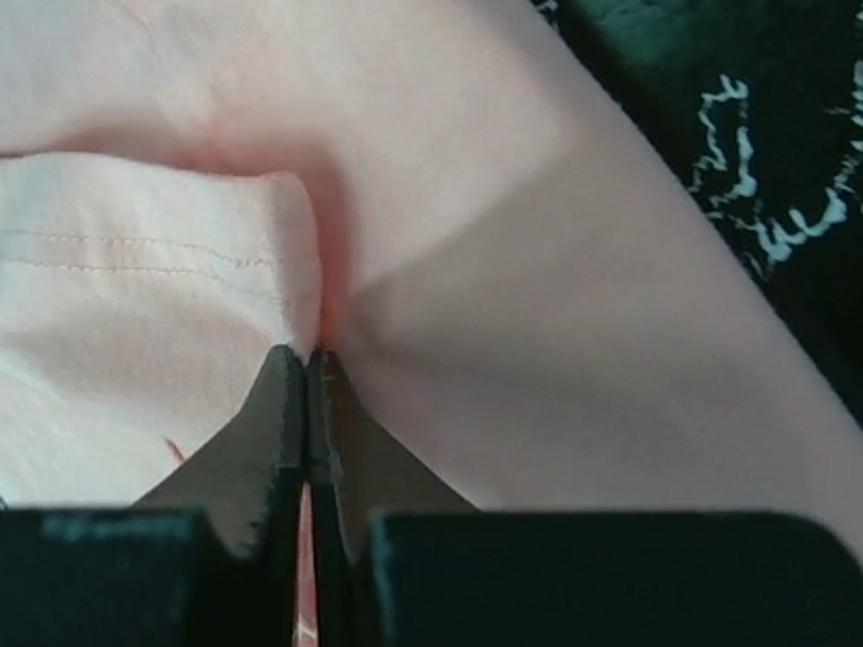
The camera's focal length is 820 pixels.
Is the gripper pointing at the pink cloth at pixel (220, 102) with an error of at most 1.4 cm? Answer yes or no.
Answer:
No.
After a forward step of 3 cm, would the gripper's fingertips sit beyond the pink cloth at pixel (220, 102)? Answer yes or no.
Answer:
No.
